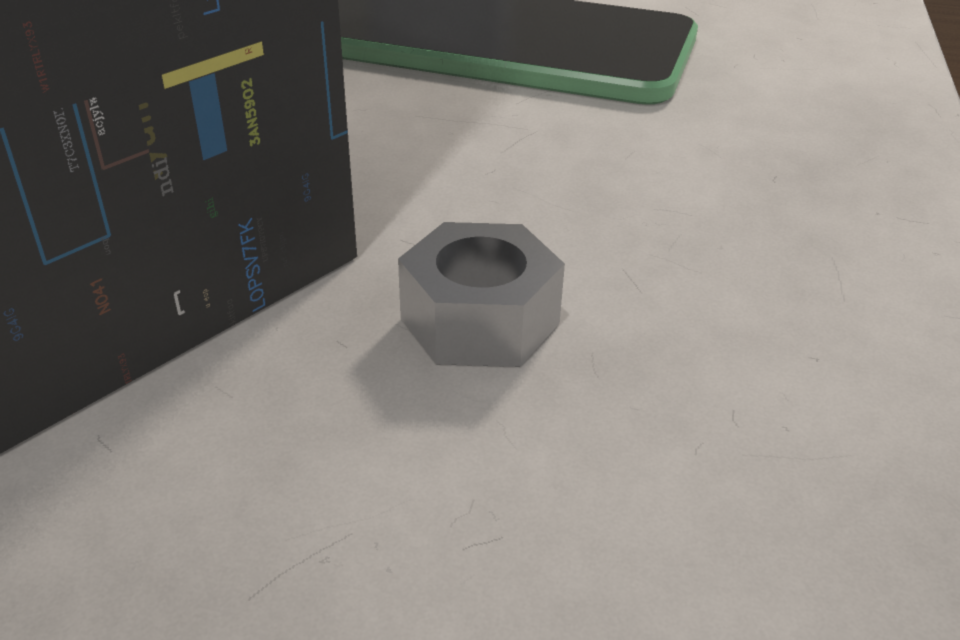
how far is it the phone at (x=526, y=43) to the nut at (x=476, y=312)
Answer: They're about 17.0 cm apart.
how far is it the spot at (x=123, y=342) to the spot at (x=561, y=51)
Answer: They're about 19.8 cm apart.
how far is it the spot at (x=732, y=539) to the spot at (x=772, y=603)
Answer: They're about 1.4 cm apart.
